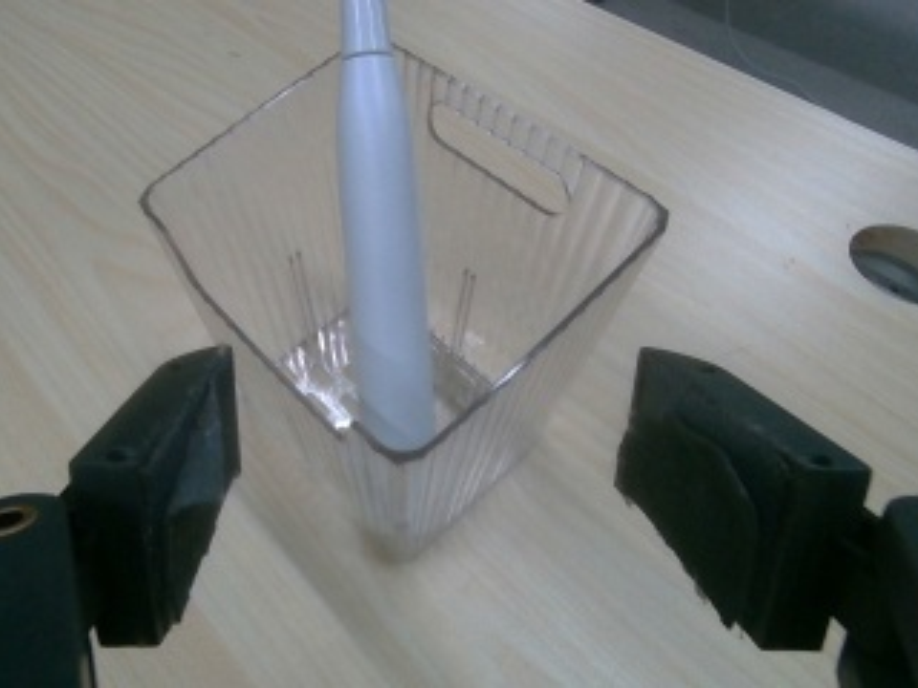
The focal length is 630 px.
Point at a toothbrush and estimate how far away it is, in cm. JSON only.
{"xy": [385, 245], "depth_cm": 18.0}
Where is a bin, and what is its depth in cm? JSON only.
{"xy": [199, 245], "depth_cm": 19.1}
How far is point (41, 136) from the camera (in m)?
0.351
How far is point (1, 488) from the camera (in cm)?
23.6
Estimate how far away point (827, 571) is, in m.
0.070
